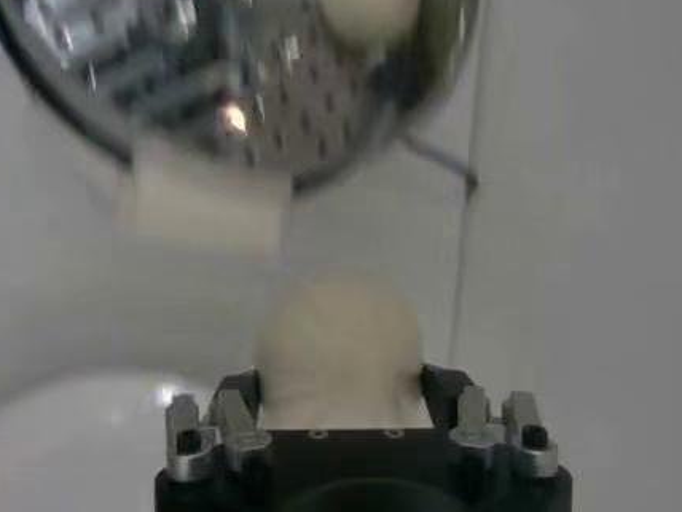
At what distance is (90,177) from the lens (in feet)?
1.423

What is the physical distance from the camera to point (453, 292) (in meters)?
0.585

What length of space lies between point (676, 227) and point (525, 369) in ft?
1.039

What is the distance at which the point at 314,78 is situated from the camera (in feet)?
1.224

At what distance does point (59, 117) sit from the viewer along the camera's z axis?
0.948ft

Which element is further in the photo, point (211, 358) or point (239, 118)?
point (211, 358)

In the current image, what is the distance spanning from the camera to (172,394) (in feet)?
1.401

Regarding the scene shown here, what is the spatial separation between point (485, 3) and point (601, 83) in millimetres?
182

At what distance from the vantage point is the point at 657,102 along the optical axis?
0.712 metres

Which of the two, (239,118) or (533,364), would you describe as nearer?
(239,118)

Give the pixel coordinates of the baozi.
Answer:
(340, 345)

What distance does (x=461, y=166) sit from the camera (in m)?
0.604

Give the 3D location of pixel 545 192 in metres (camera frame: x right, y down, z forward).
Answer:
(0.244, -0.076, 0.637)

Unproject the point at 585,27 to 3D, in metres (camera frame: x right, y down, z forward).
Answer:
(0.310, -0.289, 0.678)

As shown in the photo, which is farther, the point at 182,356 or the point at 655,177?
the point at 655,177

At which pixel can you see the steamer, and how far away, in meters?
(228,51), 0.345 meters

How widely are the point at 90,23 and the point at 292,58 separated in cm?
13.0

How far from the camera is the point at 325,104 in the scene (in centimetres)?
37.4

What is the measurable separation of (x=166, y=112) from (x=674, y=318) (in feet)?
2.281
